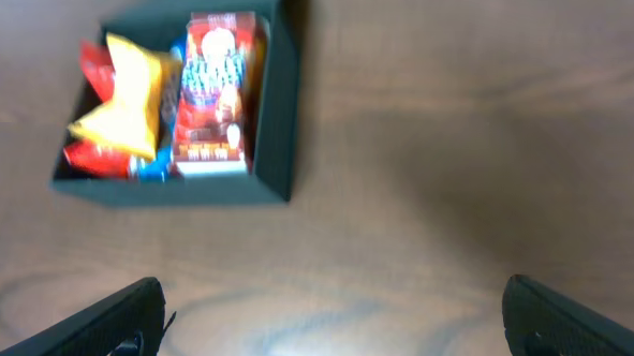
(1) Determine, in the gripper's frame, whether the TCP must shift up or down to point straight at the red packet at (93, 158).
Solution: down
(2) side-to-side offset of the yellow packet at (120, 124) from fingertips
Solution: 6.8 inches left
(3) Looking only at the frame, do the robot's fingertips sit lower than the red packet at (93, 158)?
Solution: yes
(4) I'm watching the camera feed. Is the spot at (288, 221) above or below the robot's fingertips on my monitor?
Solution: above
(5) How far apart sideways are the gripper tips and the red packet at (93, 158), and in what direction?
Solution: 8.4 inches left
